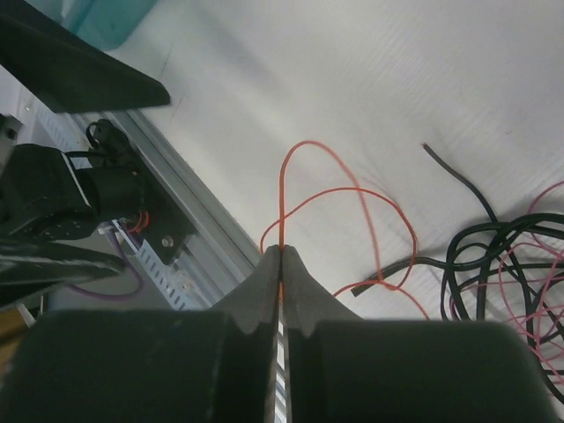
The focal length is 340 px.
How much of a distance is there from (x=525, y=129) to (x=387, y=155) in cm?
8.5

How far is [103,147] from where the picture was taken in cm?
42.4

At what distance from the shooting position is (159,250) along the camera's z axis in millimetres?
411

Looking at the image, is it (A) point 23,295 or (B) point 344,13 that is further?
(B) point 344,13

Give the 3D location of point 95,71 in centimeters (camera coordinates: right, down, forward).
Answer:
(-9.0, -7.0, 16.4)

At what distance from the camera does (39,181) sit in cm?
30.0

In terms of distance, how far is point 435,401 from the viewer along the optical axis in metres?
0.029

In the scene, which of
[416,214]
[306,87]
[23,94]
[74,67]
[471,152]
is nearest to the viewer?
[74,67]

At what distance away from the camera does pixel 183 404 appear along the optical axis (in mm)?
29

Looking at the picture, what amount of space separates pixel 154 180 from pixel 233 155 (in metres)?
0.120

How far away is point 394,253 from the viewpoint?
26.5cm

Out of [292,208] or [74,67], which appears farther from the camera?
[292,208]

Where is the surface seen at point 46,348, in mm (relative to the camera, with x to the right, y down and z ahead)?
(-22, 12, 32)

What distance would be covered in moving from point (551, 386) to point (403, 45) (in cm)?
24.5

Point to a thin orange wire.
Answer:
[304, 150]

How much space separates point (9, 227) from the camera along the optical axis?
28.8cm

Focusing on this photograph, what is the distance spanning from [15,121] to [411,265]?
26.7 centimetres

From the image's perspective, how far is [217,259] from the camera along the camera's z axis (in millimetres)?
374
